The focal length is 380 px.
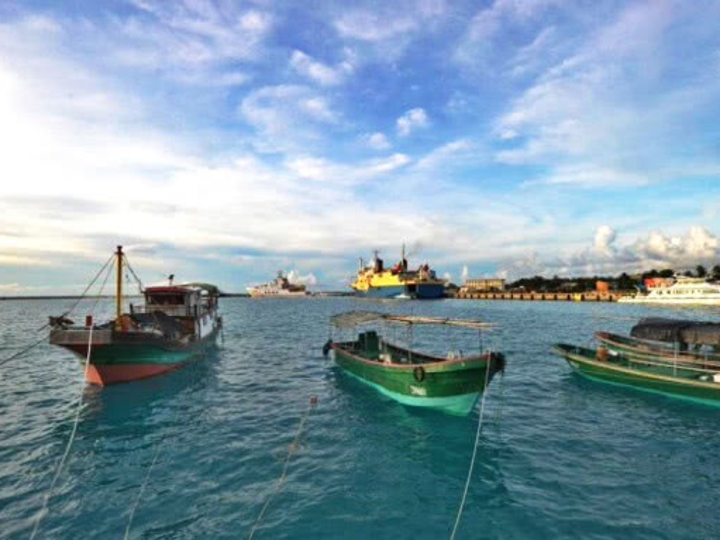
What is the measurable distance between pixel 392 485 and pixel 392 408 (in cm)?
640

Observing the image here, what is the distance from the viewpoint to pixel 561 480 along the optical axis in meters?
10.4

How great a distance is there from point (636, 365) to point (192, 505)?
22.7 meters

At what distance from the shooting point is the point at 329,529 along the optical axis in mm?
8636

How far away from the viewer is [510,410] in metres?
16.3

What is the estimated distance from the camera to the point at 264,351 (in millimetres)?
32705

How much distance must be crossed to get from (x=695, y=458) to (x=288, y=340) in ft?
109

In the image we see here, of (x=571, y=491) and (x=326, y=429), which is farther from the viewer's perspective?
(x=326, y=429)

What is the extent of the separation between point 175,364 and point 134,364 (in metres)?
3.26

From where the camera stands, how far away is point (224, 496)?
10.00 m

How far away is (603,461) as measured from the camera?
11.4 metres

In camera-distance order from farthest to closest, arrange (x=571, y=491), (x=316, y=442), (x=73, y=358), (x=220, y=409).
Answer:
(x=73, y=358) → (x=220, y=409) → (x=316, y=442) → (x=571, y=491)

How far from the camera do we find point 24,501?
10.1 metres

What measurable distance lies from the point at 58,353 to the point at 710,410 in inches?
1722

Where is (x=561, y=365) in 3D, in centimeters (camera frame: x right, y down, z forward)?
(1361, 653, 2507)

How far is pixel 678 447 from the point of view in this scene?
12350 millimetres

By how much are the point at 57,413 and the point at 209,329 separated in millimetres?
17345

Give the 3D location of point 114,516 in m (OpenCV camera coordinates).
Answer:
(-5.74, 5.83, 9.29)

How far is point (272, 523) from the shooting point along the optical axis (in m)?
8.86

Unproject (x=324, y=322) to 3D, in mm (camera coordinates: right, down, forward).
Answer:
(-5442, 8527, 61484)

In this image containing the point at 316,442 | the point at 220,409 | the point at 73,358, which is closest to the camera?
the point at 316,442

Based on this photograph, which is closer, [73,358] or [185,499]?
[185,499]

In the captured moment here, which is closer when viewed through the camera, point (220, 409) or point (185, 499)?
point (185, 499)
